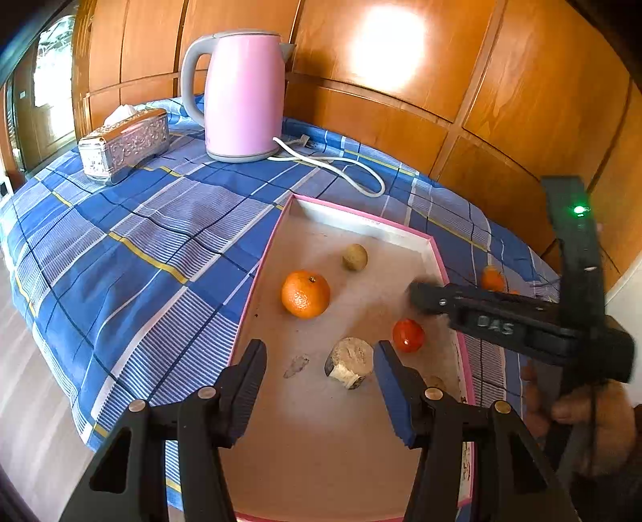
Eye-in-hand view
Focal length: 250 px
camera range to the point at (501, 310) (centimeters):
9.8
the point at (243, 349) compared to the point at (184, 457), nearer:
point at (184, 457)
depth excess of the point at (313, 209) over the point at (208, 300) (centimeters):
8.6
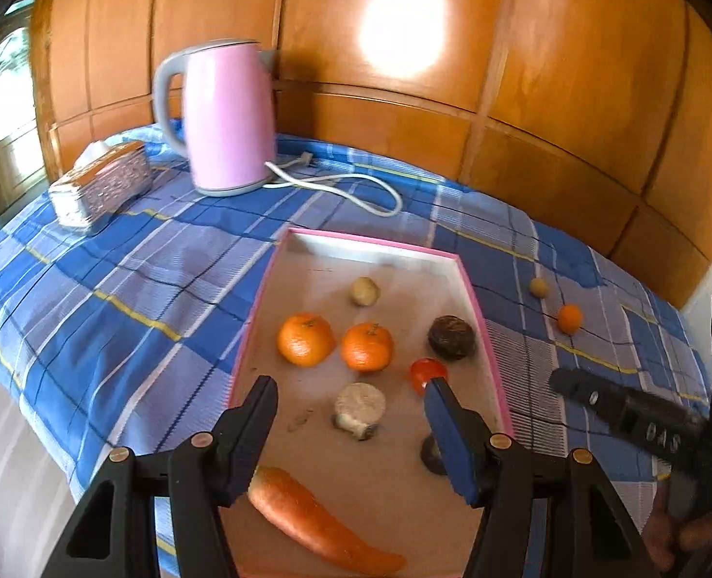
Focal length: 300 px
camera range to the point at (249, 283) (centimeters):
28.0
the point at (200, 448) compared to the point at (450, 144), nearer:
point at (200, 448)
depth excess of the point at (533, 260) over the point at (387, 505) (centimeters):
24.5
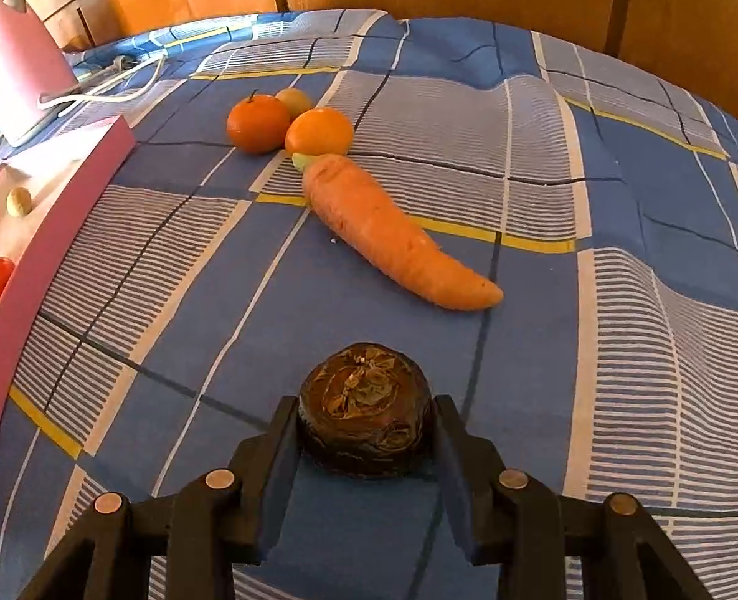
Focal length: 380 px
camera range to the point at (207, 481) (centimeters):
7.2
the point at (539, 597) compared to the point at (78, 359), nearer:
point at (539, 597)
depth excess of the point at (401, 78) over the point at (657, 185) (centimeters):
7.4
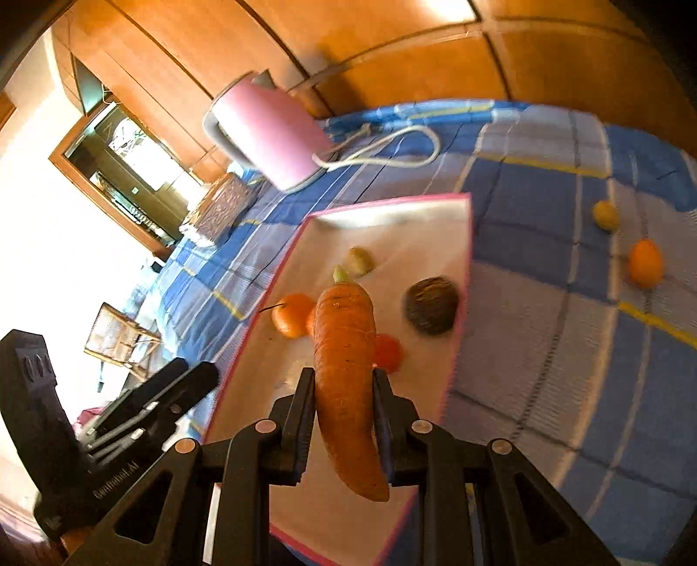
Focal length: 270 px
camera range to the point at (307, 382) (centimeters):
10.3
the point at (411, 169) compared to the point at (197, 284), nearer:
point at (411, 169)
depth excess of the point at (349, 432) over the point at (259, 449) (centimeters):
2.7
